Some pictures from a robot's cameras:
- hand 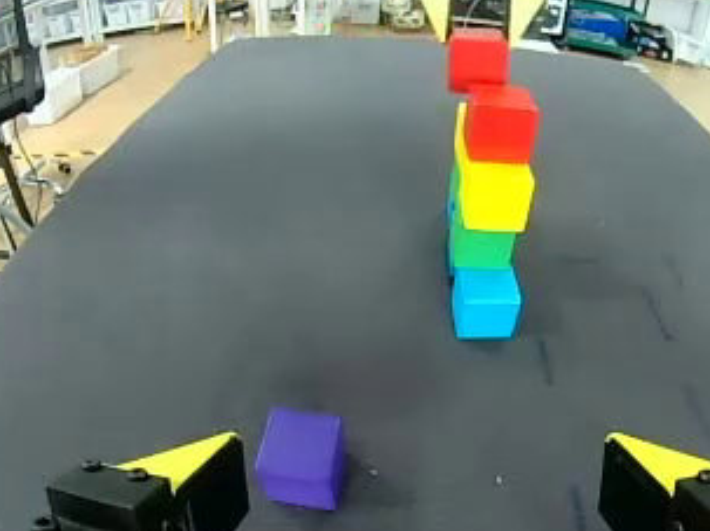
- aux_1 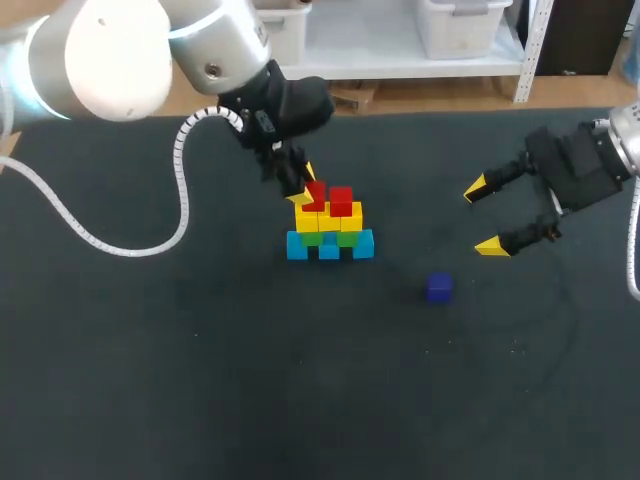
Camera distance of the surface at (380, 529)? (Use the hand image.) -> about 184 mm
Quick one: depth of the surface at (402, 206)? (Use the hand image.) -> about 360 mm
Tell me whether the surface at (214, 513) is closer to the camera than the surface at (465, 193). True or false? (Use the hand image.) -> true
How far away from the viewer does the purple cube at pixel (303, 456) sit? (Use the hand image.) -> about 179 mm
